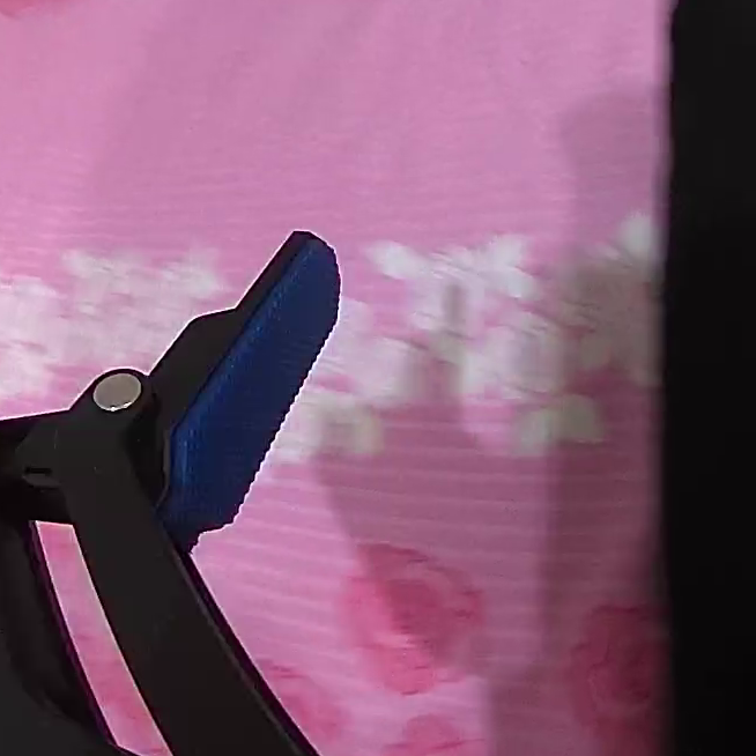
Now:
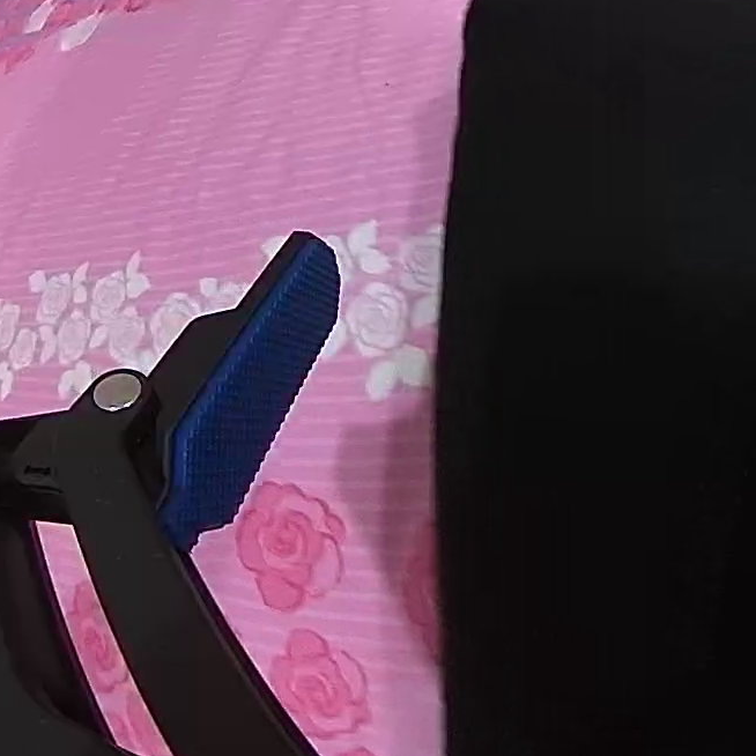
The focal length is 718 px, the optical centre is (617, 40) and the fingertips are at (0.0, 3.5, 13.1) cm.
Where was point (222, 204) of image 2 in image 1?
[315, 189]
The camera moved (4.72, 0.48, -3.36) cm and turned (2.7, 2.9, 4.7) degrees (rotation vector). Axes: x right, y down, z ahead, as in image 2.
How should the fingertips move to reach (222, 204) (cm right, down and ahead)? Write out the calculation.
Same point in image 1: (315, 189)
Lens distortion: too large to triangulate
Estimated depth ≈ 23.8 cm
Right of the camera ≈ -15.0 cm
Down from the camera ≈ 6.2 cm
From the fingertips = (right, down, depth) - fingertips = (-15.0, 6.2, 23.8) - (0.0, 3.5, 13.1) = (-15.0, 2.7, 10.7) cm
Between the fingers? no
